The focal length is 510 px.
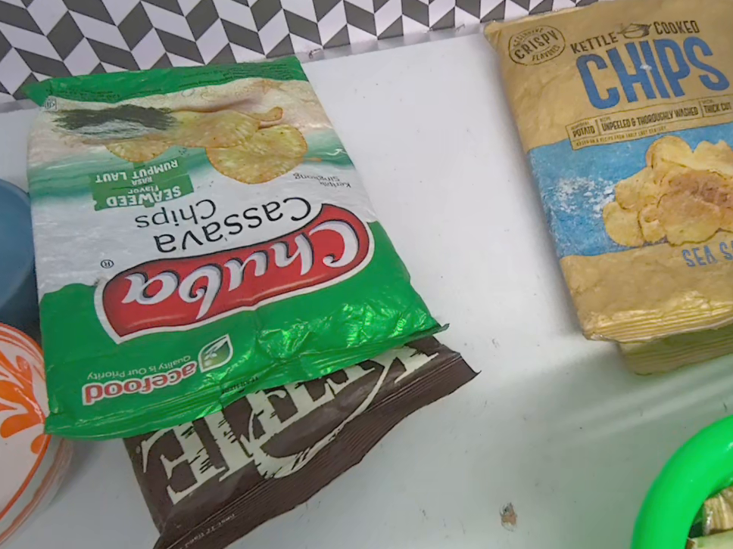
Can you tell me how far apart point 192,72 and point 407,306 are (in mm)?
293

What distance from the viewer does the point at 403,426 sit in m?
0.296

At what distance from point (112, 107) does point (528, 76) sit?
32.4cm

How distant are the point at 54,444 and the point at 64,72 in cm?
32.2

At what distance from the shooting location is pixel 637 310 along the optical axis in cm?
29.4

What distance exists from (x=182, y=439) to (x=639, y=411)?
0.836ft

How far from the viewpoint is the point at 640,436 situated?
271 millimetres

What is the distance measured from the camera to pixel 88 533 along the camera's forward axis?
298mm

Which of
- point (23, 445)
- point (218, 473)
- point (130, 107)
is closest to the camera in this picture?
point (218, 473)

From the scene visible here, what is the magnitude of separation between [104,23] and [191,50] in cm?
6.1

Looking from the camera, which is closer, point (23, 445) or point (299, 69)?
point (23, 445)

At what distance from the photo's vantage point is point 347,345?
0.912 ft

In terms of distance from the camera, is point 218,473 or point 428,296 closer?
point 218,473

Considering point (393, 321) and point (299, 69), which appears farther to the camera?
point (299, 69)

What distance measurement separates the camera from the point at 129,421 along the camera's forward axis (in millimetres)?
268

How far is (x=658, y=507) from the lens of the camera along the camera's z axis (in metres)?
0.171

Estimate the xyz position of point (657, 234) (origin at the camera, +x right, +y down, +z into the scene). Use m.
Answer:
(0.196, -0.026, 0.314)

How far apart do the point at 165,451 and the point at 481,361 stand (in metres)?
0.179

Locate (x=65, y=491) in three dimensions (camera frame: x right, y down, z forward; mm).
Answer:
(-162, 114, 312)

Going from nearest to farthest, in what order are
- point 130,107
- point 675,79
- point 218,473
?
point 218,473, point 675,79, point 130,107

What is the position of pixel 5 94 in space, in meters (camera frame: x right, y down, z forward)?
(-0.288, -0.136, 0.486)

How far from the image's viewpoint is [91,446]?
1.057 feet

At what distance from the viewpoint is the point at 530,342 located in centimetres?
31.0
